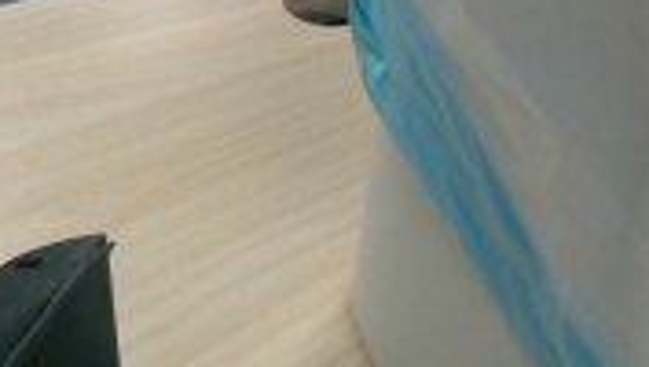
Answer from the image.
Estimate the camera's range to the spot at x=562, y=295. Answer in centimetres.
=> Roughly 17.6 cm
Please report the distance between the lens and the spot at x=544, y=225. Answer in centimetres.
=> Roughly 17.2 cm
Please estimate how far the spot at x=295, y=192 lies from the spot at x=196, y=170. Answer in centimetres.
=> Roughly 4.4 cm
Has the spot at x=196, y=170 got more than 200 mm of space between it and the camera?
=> Yes
